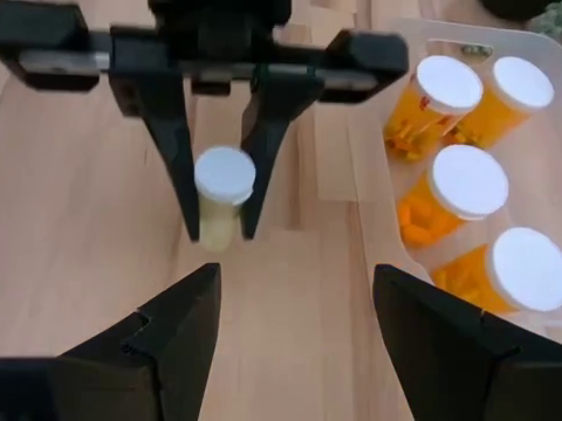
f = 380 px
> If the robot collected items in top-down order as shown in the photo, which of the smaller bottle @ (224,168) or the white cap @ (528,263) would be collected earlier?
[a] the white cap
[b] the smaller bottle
b
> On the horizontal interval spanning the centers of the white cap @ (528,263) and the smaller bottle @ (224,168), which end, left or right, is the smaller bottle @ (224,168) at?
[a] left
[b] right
a
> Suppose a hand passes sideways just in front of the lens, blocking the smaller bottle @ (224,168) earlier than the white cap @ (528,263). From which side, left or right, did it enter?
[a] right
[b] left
b
